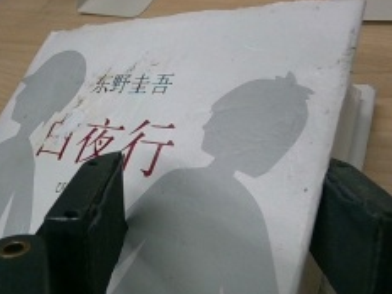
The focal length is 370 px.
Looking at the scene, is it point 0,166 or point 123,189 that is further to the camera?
point 0,166

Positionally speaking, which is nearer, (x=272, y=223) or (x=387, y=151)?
(x=272, y=223)

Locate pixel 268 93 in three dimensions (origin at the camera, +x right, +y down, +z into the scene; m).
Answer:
(0.019, -0.014, 0.100)

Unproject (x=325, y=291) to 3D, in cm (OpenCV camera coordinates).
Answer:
(3.6, 4.0, 10.1)

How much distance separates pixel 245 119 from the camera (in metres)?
0.099

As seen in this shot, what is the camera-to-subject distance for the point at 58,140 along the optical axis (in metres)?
0.134

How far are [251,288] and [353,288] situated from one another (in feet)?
0.067

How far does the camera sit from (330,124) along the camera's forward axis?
0.089 meters

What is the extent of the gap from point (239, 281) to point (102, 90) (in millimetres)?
94

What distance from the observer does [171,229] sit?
0.092m

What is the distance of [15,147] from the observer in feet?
0.488

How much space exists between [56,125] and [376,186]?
113 mm

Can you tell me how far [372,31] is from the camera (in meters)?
0.173

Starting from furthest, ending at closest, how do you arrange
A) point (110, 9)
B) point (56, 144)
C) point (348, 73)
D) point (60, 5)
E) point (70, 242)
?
point (60, 5) → point (110, 9) → point (56, 144) → point (348, 73) → point (70, 242)

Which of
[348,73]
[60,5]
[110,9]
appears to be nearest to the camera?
[348,73]

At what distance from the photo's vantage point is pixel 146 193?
0.328 ft

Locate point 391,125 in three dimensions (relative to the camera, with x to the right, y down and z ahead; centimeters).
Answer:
(7.5, -0.8, 14.3)

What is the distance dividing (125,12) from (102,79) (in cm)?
16.2

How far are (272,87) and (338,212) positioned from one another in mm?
39

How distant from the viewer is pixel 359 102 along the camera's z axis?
14.5 centimetres

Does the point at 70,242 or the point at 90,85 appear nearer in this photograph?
the point at 70,242

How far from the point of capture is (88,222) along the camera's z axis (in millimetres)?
68

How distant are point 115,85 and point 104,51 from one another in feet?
0.103
